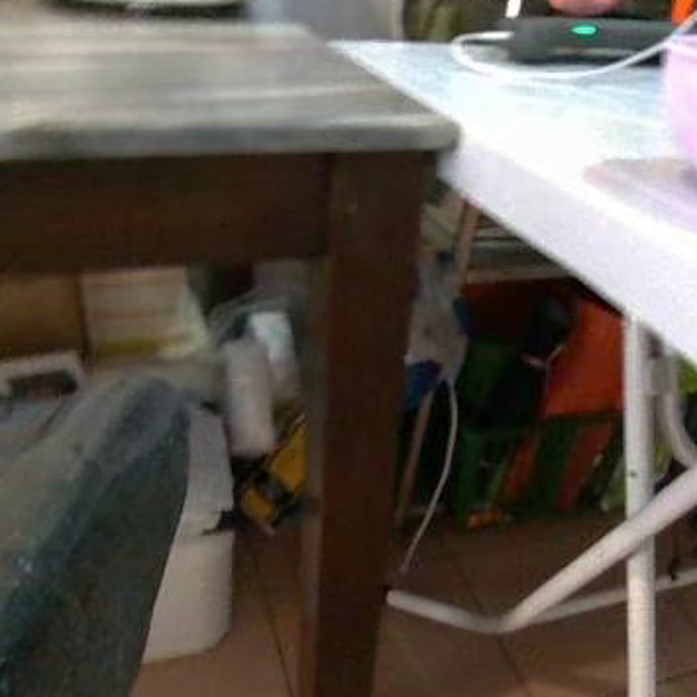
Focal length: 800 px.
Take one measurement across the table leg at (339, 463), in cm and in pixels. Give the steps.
Actual span ≈ 6.7 cm
Edge pixels: (309, 461), (393, 469)
Span in pixels = sqrt((393 - 309)^2 + (469 - 461)^2) = 84 px
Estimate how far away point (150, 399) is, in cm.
9.0
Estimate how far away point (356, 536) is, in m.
0.670
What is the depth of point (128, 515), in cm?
7.8
